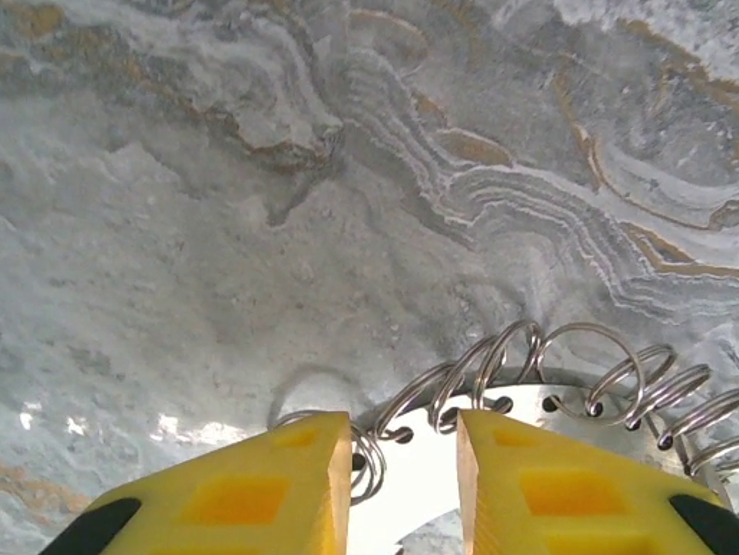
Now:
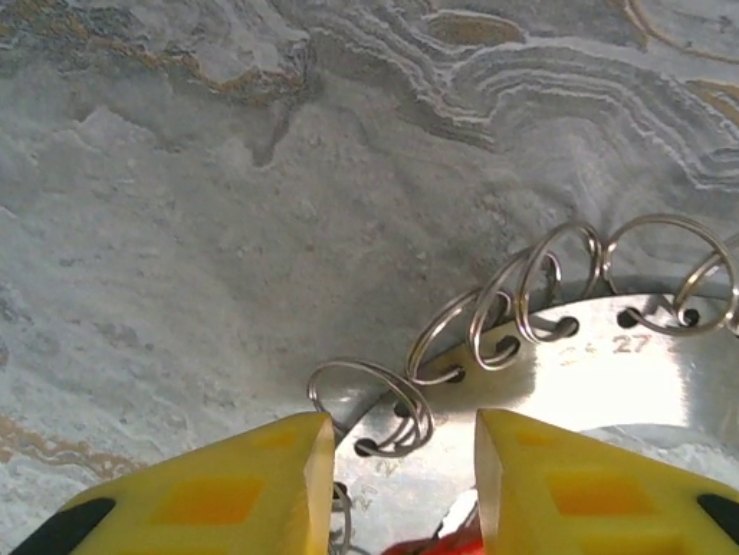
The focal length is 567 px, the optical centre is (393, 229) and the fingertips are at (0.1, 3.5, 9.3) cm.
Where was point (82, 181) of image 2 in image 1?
[96, 208]
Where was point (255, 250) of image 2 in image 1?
[248, 300]
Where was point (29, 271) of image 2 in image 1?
[13, 284]
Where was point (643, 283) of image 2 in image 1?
[564, 376]
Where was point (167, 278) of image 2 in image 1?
[157, 313]
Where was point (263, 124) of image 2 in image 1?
[284, 190]
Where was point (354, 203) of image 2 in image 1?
[348, 273]
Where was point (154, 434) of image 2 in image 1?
[100, 466]
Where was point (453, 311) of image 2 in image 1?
[427, 379]
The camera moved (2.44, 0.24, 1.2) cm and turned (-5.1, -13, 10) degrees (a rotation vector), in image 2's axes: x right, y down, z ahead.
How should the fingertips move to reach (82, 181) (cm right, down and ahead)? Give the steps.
In image 1: (96, 208)
Lens distortion: small
Corrected for the turn = (96, 208) rotated by (5.1, 13, -10) degrees = (240, 198)
Shift in x = 240 - 82 = 158 px
Pixels from centre = 240 - 393 = -153 px
Depth = (focal length * move right - pixels from centre * move ahead) / shift = (567 * 2.44 - (-153) * 1.2) / 158 = (1383.48 - (-183.6)) / 158 = 1567.08 / 158 = 9.9 cm
Right of the camera = (x - centre x) * depth / focal length = (82 - 393) * 9.9 / 567 = -5.4 cm
Down from the camera = (y - centre y) * depth / focal length = (181 - 229) * 9.9 / 567 = -0.8 cm
Offset = (right, down, depth) - fingertips = (-5.4, -0.8, 9.9) - (0.1, 3.5, 9.3) = (-5.5, -4.3, 0.6) cm
Between the fingers? no
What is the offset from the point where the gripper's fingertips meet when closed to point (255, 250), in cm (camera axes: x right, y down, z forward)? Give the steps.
In image 1: (248, 300)
Lens distortion: small
Corrected for the turn = (248, 300) rotated by (5.1, 13, -10) degrees = (389, 260)
Shift in x = 389 - 255 = 134 px
Pixels from centre = 389 - 393 = -4 px
Depth = (focal length * move right - pixels from centre * move ahead) / shift = (567 * 2.44 - (-4) * 1.2) / 134 = (1383.48 - (-4.8)) / 134 = 1388.28 / 134 = 10.4 cm
Right of the camera = (x - centre x) * depth / focal length = (255 - 393) * 10.4 / 567 = -2.5 cm
Down from the camera = (y - centre y) * depth / focal length = (250 - 229) * 10.4 / 567 = 0.4 cm
Offset = (right, down, depth) - fingertips = (-2.5, 0.4, 10.4) - (0.1, 3.5, 9.3) = (-2.6, -3.1, 1.1) cm
Between the fingers? no
